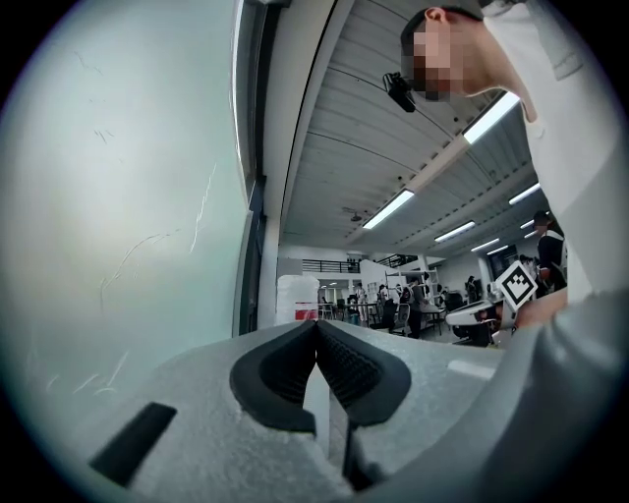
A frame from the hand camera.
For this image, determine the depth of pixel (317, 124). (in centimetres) 130.6 centimetres
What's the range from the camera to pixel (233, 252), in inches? 41.2 inches
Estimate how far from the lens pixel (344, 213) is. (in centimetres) 293.5 centimetres
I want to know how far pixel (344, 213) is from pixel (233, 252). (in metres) 2.379 metres
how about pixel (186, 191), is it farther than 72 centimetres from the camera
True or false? false
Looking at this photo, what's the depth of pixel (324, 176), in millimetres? 2019 millimetres
